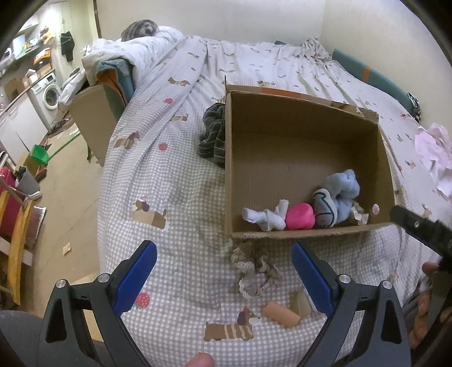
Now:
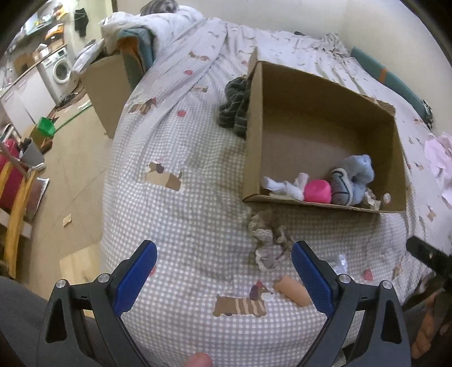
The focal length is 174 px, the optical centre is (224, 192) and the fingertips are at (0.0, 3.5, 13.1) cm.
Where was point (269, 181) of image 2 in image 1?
[248, 212]
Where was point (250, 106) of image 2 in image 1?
[225, 137]
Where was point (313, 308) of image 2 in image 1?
[301, 328]
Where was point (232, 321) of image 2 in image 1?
[221, 345]
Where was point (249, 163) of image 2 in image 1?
[226, 197]
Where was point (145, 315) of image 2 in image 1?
[144, 342]
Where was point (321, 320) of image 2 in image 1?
[310, 338]
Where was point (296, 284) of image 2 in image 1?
[282, 308]
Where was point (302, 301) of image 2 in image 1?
[289, 322]
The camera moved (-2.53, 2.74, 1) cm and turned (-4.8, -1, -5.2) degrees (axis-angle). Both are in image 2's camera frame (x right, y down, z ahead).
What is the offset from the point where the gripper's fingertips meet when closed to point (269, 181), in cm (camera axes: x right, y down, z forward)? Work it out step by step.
In image 1: (248, 212)
Lens distortion: small
Without the rotation = (248, 212) rotated by (4.8, 1, 5.2) degrees = (250, 200)
Parallax in x = 250 - 269 = -19 px
Pixels from centre = 250 - 224 = 26 px
Depth = (focal length * move right - pixels from centre * move ahead) / parallax = (174 * (-2.53) - 26 * 1) / (-19) = (-440.22 - 26) / (-19) = -466.22 / (-19) = 24.5 cm
Right of the camera: about 6.5 cm
Down from the camera: about -1.6 cm
From the fingertips = (right, down, depth) - fingertips = (6.5, -1.6, 24.5) - (0.0, 3.5, 13.1) = (6.5, -5.1, 11.4) cm
Is that point where the fingertips would close? no
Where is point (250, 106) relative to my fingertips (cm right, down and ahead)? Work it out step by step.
In image 1: (225, 137)
Lens distortion: too large to triangulate
Depth: about 24.7 cm
Right of the camera: about 4.1 cm
Down from the camera: about -13.3 cm
From the fingertips = (right, down, depth) - fingertips = (4.1, -13.3, 24.7) - (0.0, 3.5, 13.1) = (4.1, -16.8, 11.6) cm
Is that point where the fingertips would close? no
